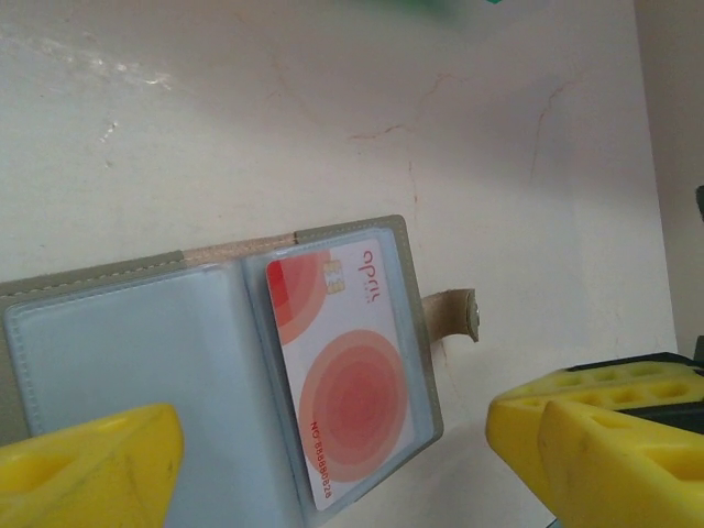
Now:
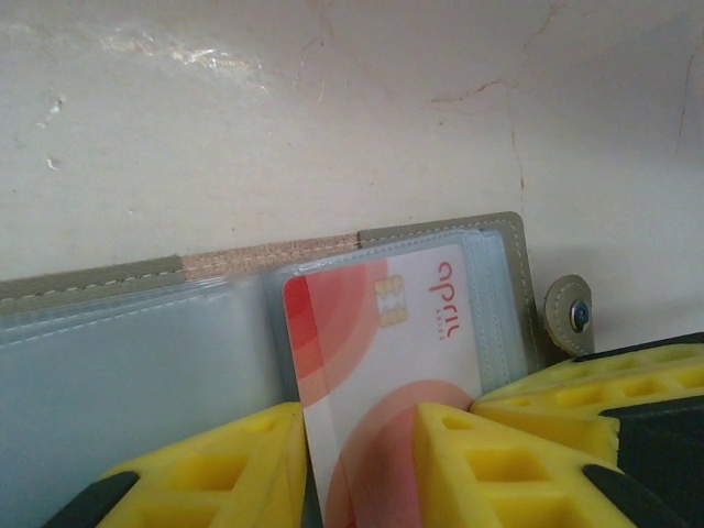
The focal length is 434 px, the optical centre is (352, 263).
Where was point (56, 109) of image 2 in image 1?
[111, 130]
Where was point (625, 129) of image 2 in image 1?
[492, 164]
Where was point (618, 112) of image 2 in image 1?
[487, 152]
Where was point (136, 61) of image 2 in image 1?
[161, 100]
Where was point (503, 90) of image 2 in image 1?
[403, 132]
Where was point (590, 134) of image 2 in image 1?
[466, 166]
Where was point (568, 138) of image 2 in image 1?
[450, 168]
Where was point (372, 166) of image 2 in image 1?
[312, 180]
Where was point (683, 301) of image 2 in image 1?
[534, 292]
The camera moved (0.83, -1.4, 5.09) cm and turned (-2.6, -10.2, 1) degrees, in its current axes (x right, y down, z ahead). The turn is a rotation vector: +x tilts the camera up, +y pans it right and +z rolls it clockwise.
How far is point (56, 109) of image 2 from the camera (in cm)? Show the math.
Same point in image 1: (111, 130)
Lens distortion: small
Corrected for the turn = (111, 130) rotated by (2.6, 10.2, -1) degrees = (199, 123)
Parallax in x = 199 − 56 = 143 px
Pixels from centre = 199 − 352 = -153 px
Depth = (focal length × move right − pixels from centre × move ahead) / parallax = (434 × 0.83 − (-153) × 5.09) / 143 = (360.22 − (-778.77)) / 143 = 1138.99 / 143 = 8.0 cm
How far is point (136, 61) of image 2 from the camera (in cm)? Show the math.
Same point in image 1: (161, 100)
Lens distortion: small
Corrected for the turn = (161, 100) rotated by (2.6, 10.2, -1) degrees = (242, 90)
Parallax in x = 242 − 136 = 106 px
Pixels from centre = 242 − 352 = -110 px
Depth = (focal length × move right − pixels from centre × move ahead) / parallax = (434 × 0.83 − (-110) × 5.09) / 106 = (360.22 − (-559.9)) / 106 = 920.12 / 106 = 8.7 cm
